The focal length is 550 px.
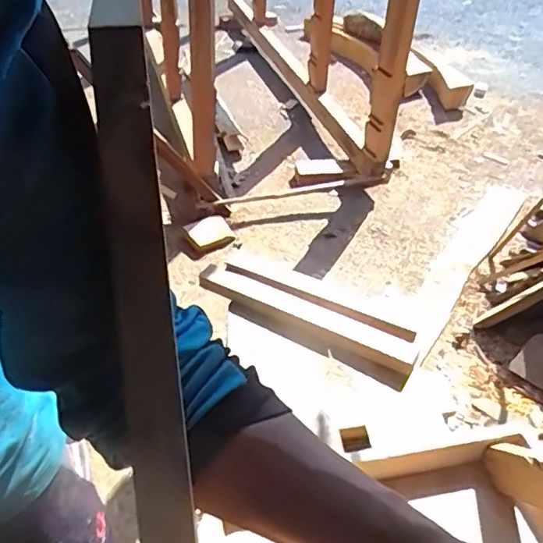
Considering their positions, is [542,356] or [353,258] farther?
[353,258]

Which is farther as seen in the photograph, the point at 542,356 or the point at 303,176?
the point at 303,176

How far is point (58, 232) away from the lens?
11.31 inches

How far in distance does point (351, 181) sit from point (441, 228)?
38.2cm

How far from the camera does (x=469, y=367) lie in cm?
151.3

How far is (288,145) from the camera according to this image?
2.468 metres

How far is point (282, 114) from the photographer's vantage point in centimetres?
261.0

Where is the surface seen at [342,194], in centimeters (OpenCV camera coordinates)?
(27.0, -29.1, 208.0)

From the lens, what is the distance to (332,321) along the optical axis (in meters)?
0.980

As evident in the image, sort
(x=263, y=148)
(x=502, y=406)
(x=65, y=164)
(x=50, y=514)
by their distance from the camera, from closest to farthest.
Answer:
(x=65, y=164), (x=50, y=514), (x=502, y=406), (x=263, y=148)

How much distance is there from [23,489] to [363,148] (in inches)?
72.42

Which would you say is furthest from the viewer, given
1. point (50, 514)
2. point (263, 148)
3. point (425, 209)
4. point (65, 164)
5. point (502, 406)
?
point (263, 148)

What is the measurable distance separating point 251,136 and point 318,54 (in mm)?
471

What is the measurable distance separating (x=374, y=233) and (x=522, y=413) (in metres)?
0.802

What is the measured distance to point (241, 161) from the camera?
234.2 centimetres

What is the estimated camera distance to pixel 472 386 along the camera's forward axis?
1.458 meters

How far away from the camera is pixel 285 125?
2.562m

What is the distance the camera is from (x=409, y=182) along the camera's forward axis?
2.188 metres

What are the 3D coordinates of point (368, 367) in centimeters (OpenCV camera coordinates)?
(16.4, 16.3, 92.9)

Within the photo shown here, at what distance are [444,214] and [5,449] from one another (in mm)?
1822

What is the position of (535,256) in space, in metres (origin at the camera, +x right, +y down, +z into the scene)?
(0.834, -0.048, 1.737)

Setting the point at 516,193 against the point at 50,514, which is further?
the point at 516,193

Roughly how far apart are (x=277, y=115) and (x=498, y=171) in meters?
1.030
